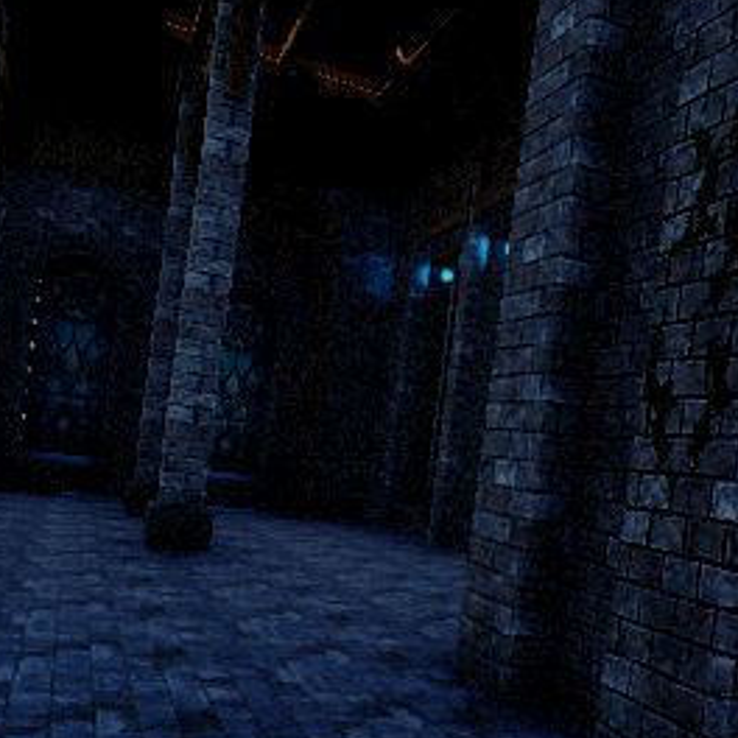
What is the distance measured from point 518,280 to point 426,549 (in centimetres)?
962

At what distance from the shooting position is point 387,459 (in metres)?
18.9

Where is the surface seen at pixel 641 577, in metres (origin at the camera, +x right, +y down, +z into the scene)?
(1.33, 1.02, 4.12)

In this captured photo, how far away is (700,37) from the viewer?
177 inches

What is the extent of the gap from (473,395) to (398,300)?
4.90 meters

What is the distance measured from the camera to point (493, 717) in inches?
197

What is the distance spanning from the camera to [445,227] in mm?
17635

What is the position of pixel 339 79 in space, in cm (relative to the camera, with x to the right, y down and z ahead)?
(-32, -558, 1931)

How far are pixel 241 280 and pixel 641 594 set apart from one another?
1610cm

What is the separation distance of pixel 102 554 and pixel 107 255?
9.59 meters

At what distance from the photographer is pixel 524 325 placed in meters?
5.92

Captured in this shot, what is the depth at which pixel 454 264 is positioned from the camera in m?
18.0

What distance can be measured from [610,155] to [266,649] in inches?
160

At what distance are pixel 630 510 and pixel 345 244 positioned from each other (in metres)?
16.5

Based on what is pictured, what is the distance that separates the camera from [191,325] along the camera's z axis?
11.8 m

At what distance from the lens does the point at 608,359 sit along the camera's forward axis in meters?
5.36

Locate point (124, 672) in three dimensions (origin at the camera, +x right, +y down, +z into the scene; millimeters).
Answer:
(-1375, 1798, 5451)

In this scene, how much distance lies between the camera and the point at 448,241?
1818cm
